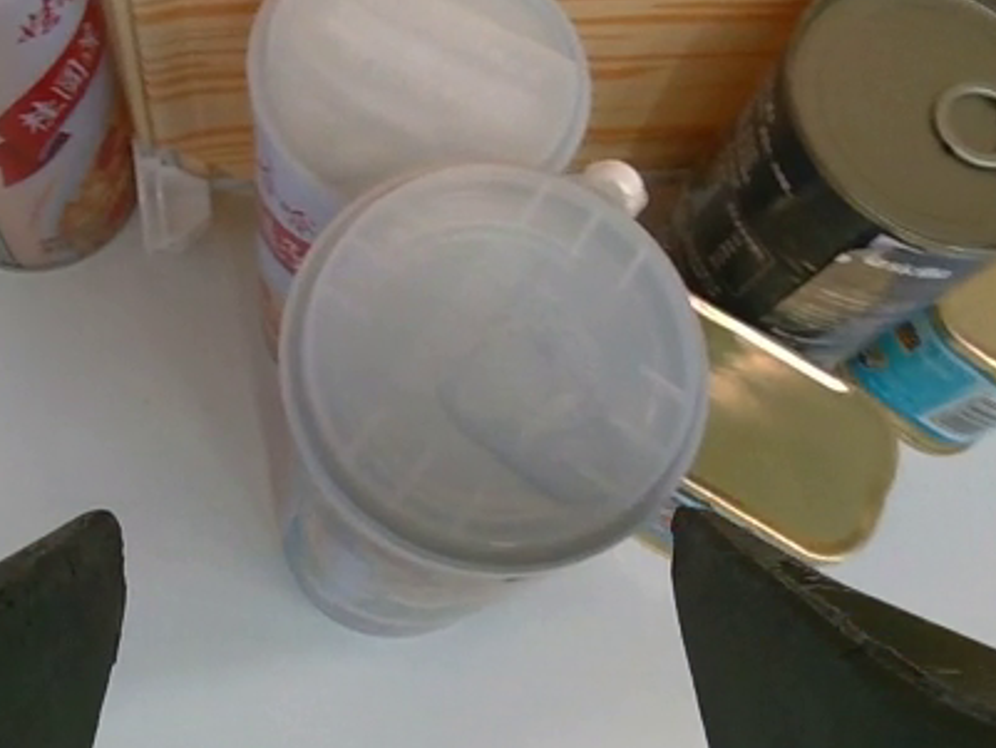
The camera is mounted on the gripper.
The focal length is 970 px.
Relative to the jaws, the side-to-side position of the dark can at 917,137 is 0.117 m right.
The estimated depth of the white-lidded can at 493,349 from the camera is 0.143 m.
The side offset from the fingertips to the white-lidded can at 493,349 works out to 0.015 m right.
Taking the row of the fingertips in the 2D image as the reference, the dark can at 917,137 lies above it.
